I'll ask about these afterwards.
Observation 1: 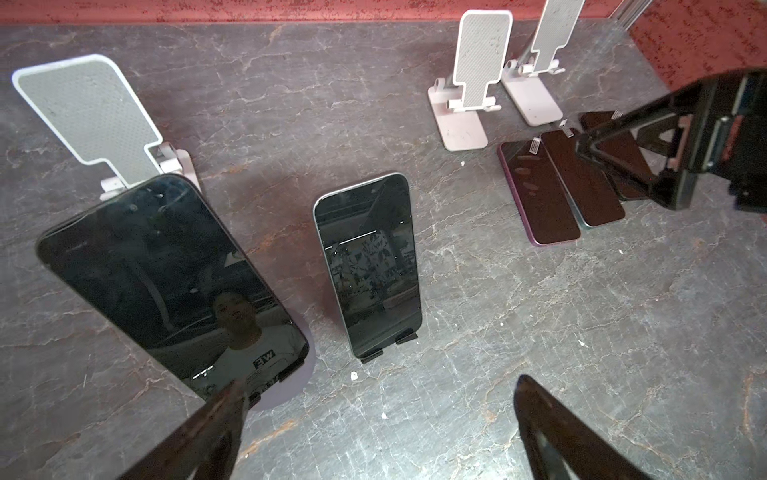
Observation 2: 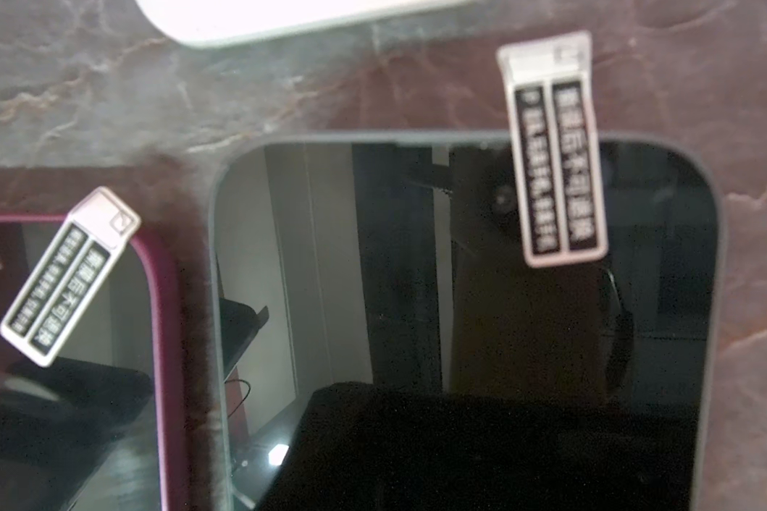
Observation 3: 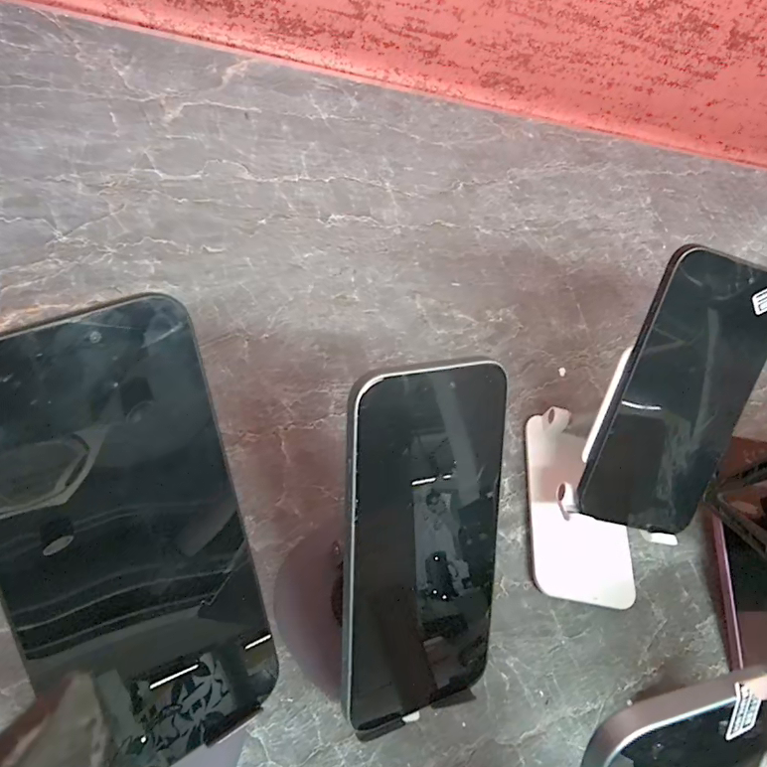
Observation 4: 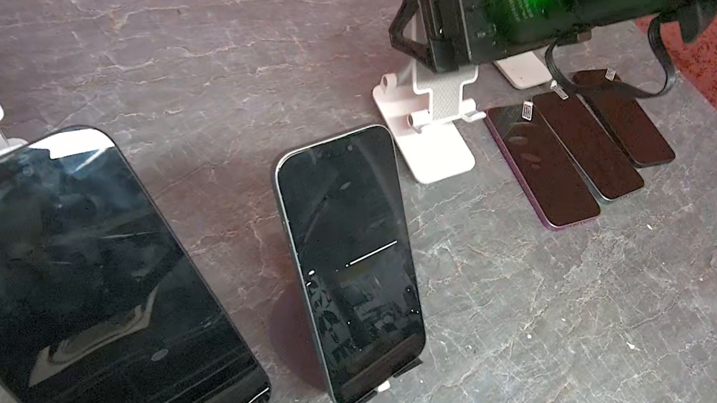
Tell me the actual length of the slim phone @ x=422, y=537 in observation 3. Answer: 15.0 cm.
